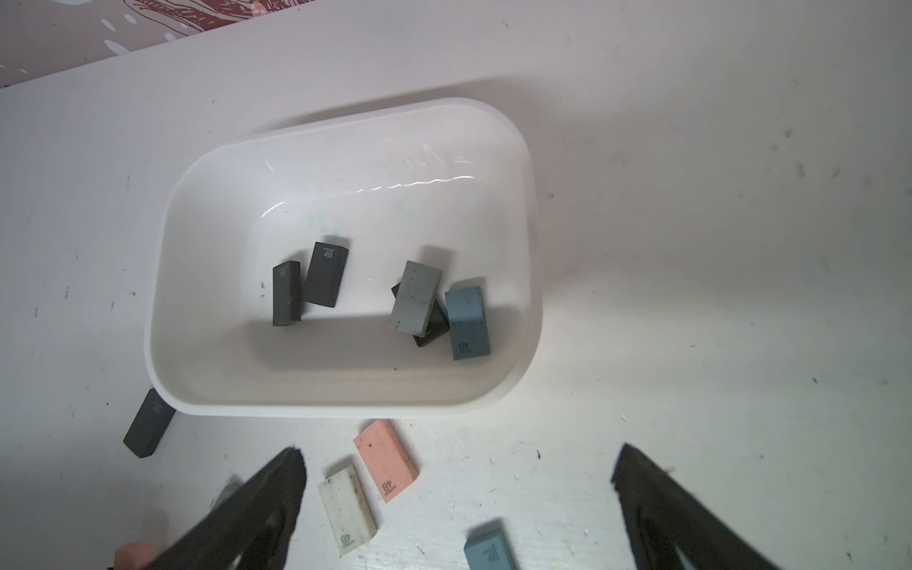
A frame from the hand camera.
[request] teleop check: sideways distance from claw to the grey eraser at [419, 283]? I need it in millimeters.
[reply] left by 27 mm
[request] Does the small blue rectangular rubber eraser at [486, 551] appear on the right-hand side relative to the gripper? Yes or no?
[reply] yes
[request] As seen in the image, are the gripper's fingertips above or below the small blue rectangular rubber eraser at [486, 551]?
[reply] above
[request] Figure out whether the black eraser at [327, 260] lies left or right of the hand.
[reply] left
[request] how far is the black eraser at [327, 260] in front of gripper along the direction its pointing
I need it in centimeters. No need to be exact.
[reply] 16 cm
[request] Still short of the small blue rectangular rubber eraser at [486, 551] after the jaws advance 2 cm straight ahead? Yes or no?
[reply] yes
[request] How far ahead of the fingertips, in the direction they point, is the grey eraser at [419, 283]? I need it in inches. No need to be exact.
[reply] 5 in
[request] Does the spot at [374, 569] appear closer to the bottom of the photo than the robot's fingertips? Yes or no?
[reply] yes
